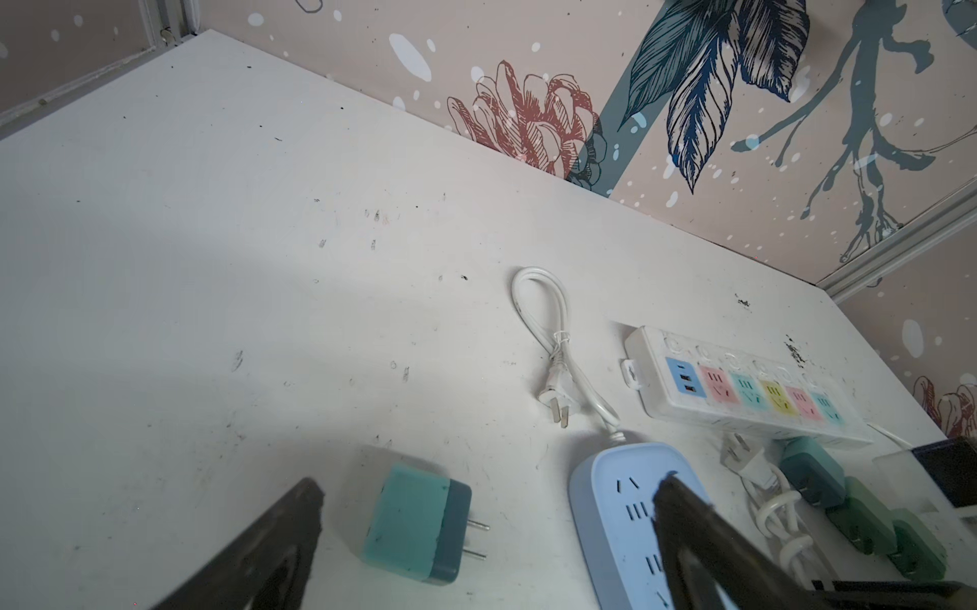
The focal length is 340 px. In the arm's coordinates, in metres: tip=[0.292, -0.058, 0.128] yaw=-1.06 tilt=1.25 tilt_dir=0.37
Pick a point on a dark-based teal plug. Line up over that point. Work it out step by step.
Dark-based teal plug: at (415, 535)
Where the gripper would land: (404, 555)
Gap right in the picture ≈ 0.003 m
Gap up in the picture ≈ 0.007 m
Picture right, in the arm's axes = (cos(yaw), sin(yaw)) = (cos(-1.06), sin(-1.06)) = (0.489, -0.872)
Picture up, in the arm's axes = (-sin(yaw), cos(yaw)) = (0.872, 0.489)
Move = gap right × picture right + gap up × picture up = 0.003 × (0.489, -0.872) + 0.007 × (0.872, 0.489) = (0.008, 0.001) m
Target = tip + move = (0.292, -0.058) + (0.008, 0.001) = (0.300, -0.057) m
Distance to move = √(0.008² + 0.001²) = 0.008 m
Already lined up (within 0.02 m)? 0.008 < 0.02, so yes
